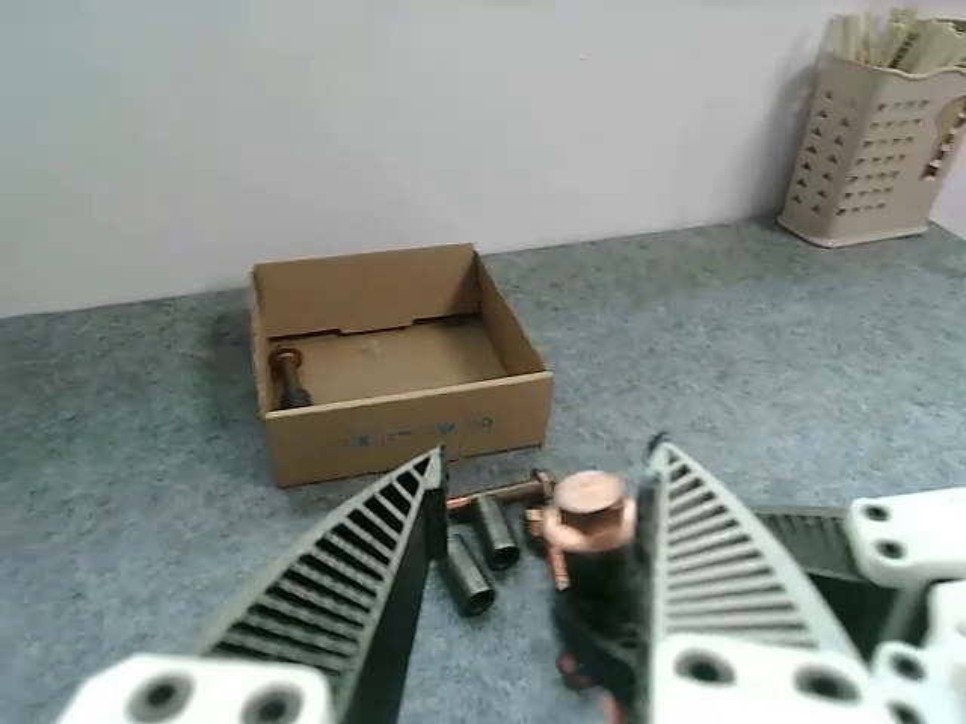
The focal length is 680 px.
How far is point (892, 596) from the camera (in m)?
0.141
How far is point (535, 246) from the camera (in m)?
0.602
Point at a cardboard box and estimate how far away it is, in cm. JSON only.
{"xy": [420, 361], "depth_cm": 45.3}
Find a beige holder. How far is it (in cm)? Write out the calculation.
Location: (886, 128)
Edge pixels: (853, 244), (902, 71)
Size in pixels = √((902 − 853)² + (244 − 71)²) = 180 px
Real size ≈ 15.8 cm
Distance from the camera = focal length × real size ÷ size in pixels = 680 × 15.8 ÷ 180 = 59.7 cm
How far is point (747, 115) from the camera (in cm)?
60.8
